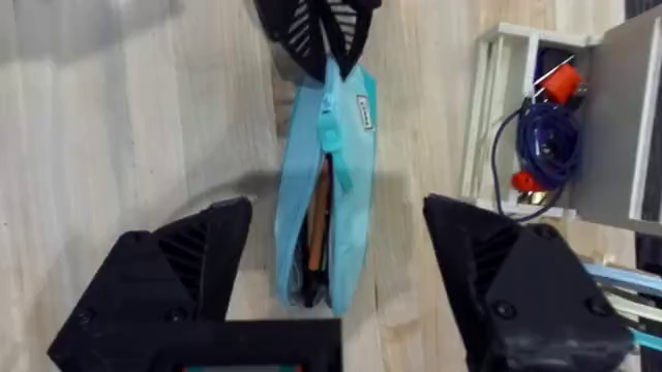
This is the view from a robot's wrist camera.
the spot at pixel (353, 231) to the bag @ (323, 196) dist: 4.0 centimeters.
camera range to the pens @ (316, 233): 34.1 centimeters.
distance from the spot at pixel (7, 36) to the pens @ (316, 233): 33.6 centimeters.
camera-to-bag @ (323, 196) distance: 32.8 centimeters.
the spot at pixel (287, 36) distance from lens: 27.2 centimeters.
the spot at pixel (7, 36) depth: 34.8 centimeters.
